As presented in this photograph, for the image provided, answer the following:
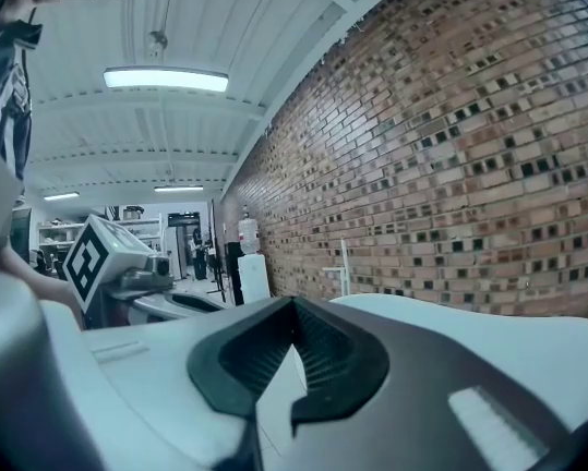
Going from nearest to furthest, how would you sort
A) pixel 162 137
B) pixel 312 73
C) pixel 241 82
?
pixel 312 73 < pixel 241 82 < pixel 162 137

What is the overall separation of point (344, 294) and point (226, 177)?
4.529 metres

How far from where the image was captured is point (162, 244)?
11.641 ft

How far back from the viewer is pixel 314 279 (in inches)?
55.52

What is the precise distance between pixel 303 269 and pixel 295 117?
1455 millimetres

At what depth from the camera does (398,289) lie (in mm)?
800

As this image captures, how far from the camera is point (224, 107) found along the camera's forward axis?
165.6 cm

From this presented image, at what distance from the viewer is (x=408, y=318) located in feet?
2.195

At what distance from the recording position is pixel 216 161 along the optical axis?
9.992ft

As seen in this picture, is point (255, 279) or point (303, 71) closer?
point (303, 71)

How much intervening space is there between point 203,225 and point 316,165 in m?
4.706

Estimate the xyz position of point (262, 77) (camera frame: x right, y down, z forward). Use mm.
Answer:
(-375, -1842, 1428)

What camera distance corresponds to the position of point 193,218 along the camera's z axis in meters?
4.637

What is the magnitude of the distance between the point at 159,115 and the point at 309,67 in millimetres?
2116

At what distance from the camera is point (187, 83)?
94.5cm

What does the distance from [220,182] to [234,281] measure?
11.273ft

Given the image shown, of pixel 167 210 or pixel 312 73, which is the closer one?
pixel 312 73

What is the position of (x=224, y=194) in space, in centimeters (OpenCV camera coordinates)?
(-202.1, -115.9, 445.2)

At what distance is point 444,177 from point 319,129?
93.6 centimetres

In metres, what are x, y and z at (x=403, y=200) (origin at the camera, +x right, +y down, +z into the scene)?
(0.545, -0.168, 0.724)

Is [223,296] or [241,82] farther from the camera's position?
[223,296]

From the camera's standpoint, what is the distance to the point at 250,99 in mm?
1765

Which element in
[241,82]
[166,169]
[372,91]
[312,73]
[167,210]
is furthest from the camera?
[167,210]
